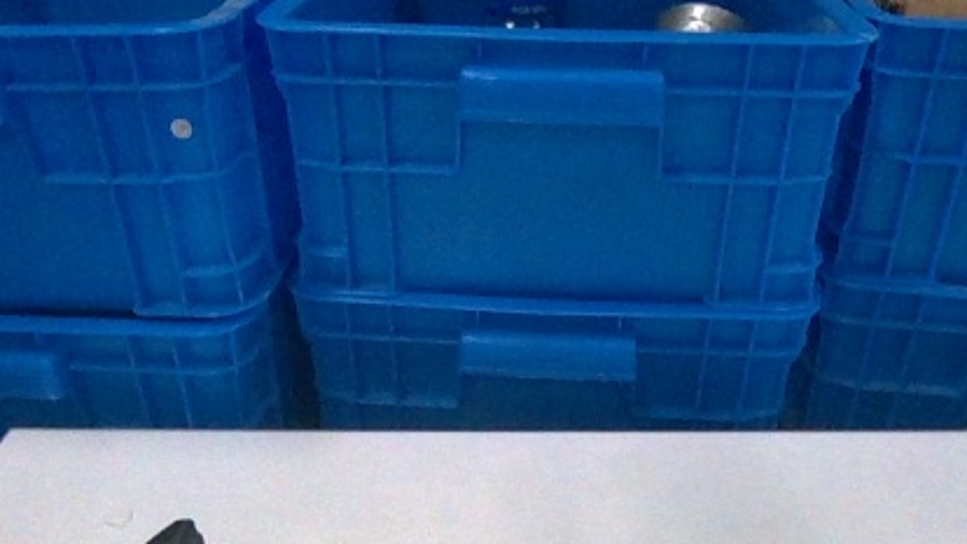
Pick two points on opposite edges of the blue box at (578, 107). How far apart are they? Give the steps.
Physical size ≈ 28.8 cm
Edge pixels: (288, 107), (844, 107)
Size in pixels = 844 - 288 = 556 px
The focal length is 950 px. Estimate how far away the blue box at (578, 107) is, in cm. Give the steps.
Distance from the camera = focal length · physical size / size in pixels = 950 · 28.8 / 556 = 49.2 cm
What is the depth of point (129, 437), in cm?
52.2
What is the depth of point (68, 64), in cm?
44.6
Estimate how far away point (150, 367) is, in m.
0.527
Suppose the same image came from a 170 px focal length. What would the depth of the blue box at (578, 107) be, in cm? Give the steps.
Distance from the camera = focal length · physical size / size in pixels = 170 · 28.8 / 556 = 8.8 cm
